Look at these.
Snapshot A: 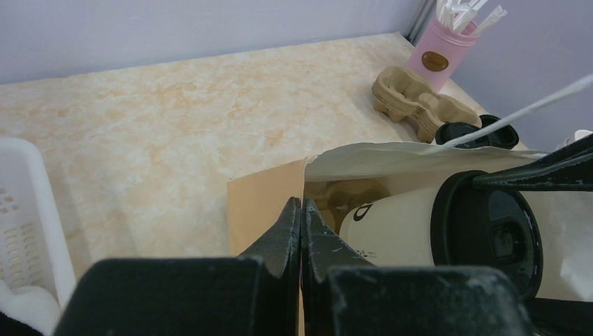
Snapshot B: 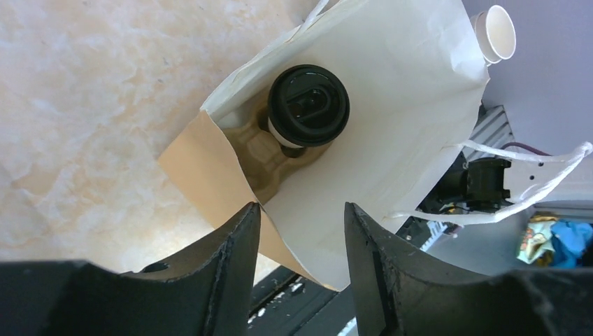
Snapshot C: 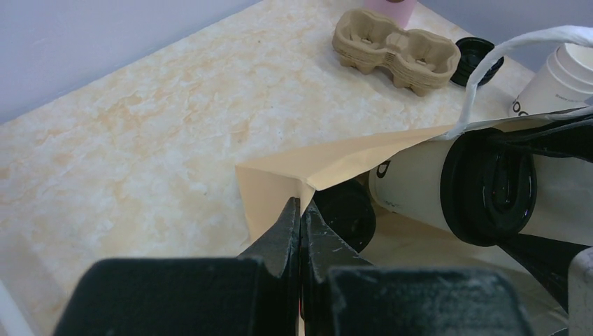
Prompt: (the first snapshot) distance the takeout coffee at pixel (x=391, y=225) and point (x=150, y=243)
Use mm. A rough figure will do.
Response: 322

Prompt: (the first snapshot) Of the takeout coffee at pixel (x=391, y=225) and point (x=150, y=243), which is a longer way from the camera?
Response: point (x=150, y=243)

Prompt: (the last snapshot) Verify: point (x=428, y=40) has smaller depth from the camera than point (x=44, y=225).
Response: No.

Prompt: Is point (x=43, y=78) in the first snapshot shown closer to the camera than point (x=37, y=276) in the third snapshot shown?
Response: No.

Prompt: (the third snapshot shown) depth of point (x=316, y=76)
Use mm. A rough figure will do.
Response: 565

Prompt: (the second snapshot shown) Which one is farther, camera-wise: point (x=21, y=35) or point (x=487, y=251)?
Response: point (x=487, y=251)

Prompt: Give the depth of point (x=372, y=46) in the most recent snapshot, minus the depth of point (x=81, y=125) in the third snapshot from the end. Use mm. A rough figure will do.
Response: 94

